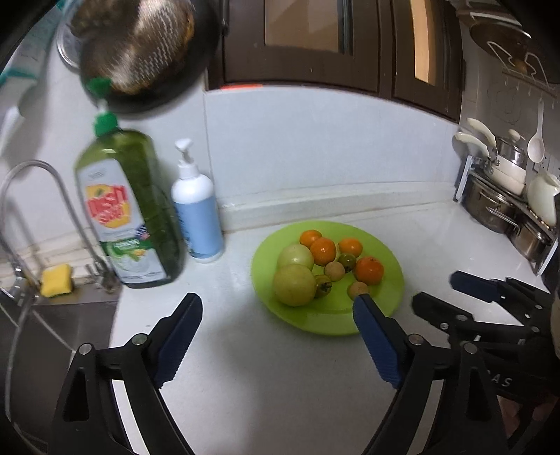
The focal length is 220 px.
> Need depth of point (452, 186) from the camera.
About 51.3 centimeters
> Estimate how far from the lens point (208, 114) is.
About 27.6 centimeters
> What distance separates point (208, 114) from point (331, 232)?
About 28.1 centimeters
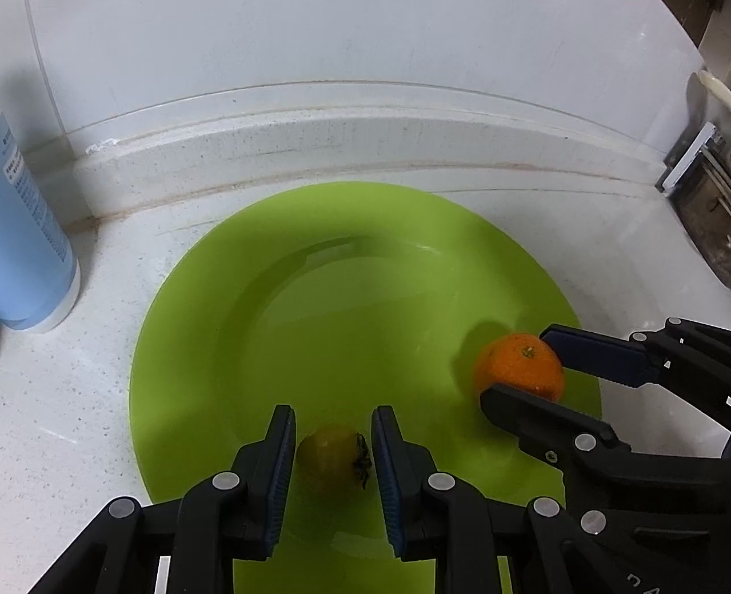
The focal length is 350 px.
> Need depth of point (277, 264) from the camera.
About 16.5 centimeters
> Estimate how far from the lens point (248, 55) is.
About 15.2 centimeters
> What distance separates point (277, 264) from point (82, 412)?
About 12.1 centimeters
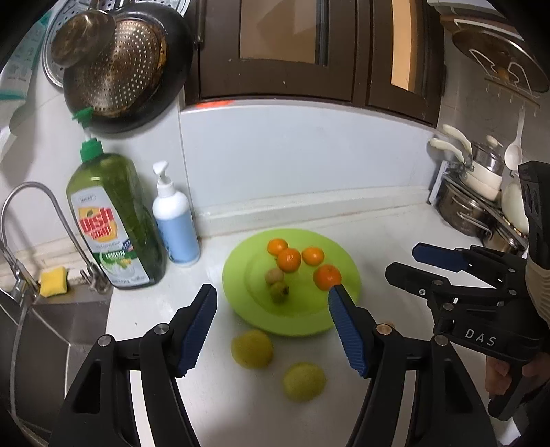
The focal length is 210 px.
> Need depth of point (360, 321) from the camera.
About 8.0 centimeters
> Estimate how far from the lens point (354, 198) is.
About 47.9 centimeters
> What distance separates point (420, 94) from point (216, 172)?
About 65.0 centimeters
